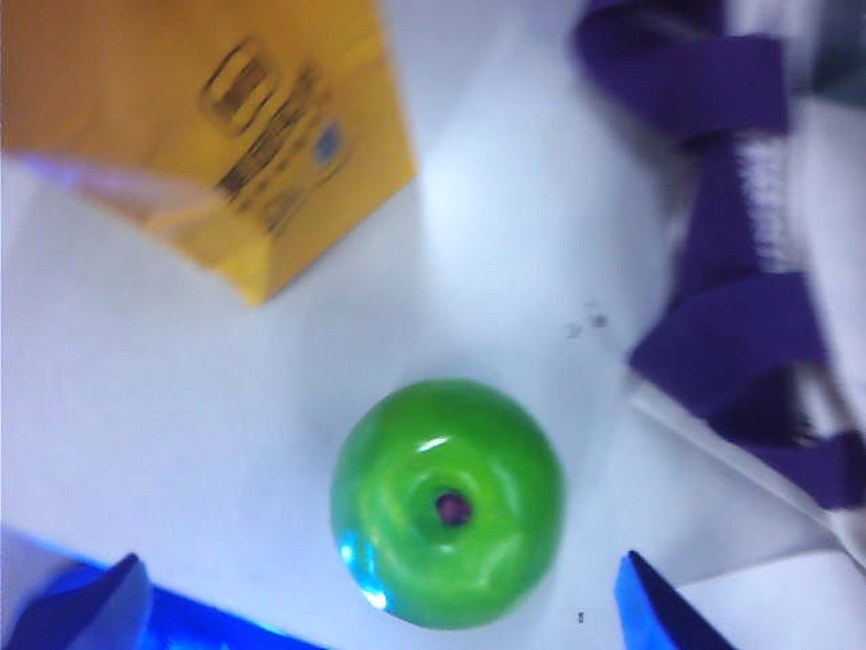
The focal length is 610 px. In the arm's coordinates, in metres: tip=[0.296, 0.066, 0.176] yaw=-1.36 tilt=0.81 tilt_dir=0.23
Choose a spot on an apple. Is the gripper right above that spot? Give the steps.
Apple: at (449, 504)
Where the gripper would land: (419, 525)
Error right in the picture: about 0.009 m
Error up in the picture: about 0.006 m
Picture right, in the arm's axes = (cos(yaw), sin(yaw)) = (cos(-1.36), sin(-1.36)) = (0.209, -0.978)
Picture up, in the arm's axes = (-sin(yaw), cos(yaw)) = (0.978, 0.209)
Move = error right * picture right + error up * picture up = 0.009 * (0.209, -0.978) + 0.006 * (0.978, 0.209) = (0.008, -0.008) m
New position = tip + move = (0.296, 0.066) + (0.008, -0.008) = (0.304, 0.058) m
Length of the move = sqrt(0.008^2 + (-0.008)^2) = 0.011 m
Lined up (within 0.02 m)? 0.011 < 0.02, so yes
